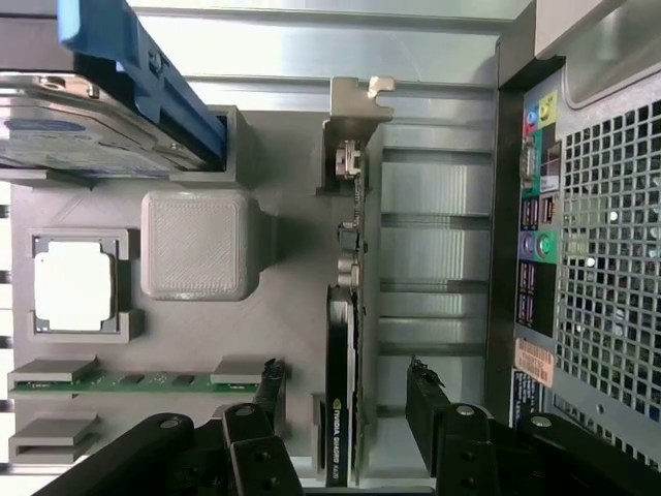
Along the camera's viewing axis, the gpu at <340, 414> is 0.171 meters out.
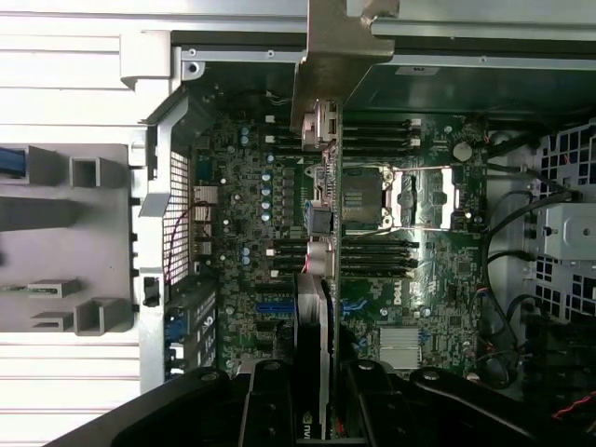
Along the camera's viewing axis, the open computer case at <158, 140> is 0.248 meters out.
